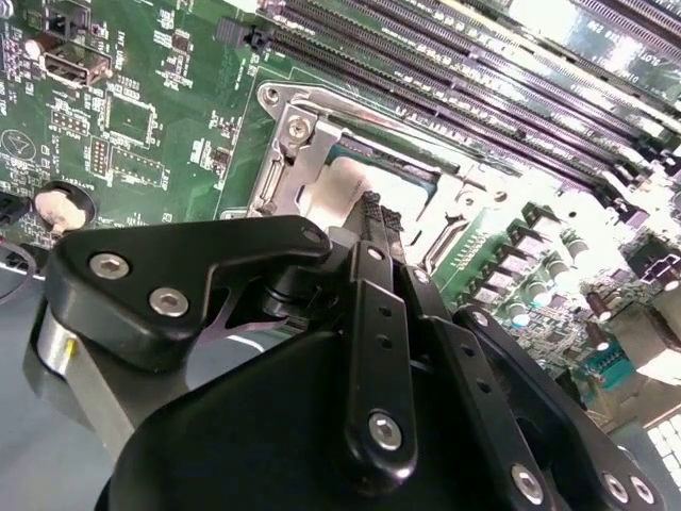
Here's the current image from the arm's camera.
### Which sits further from the lens, the surface at (253, 196) or the surface at (574, 419)?
surface at (253, 196)

### Who is nearer to the camera, the surface at (609, 383) or the surface at (578, 154)?
surface at (578, 154)

### How far does the camera sit from the surface at (345, 376)? (Unit: cm)
7.1

### Not the pixel distance, the real one: how far is the surface at (345, 376) from the surface at (253, 196)? (Unit: cm)
10.9

### depth check: the surface at (93, 316) vs the surface at (615, 244), which is farther
surface at (615, 244)

### The surface at (615, 244) from the surface at (609, 383), distance? (Unit: cm)
8.6

### Work out how far the surface at (93, 316) is from the surface at (574, 419). (Unit: cm)
9.6

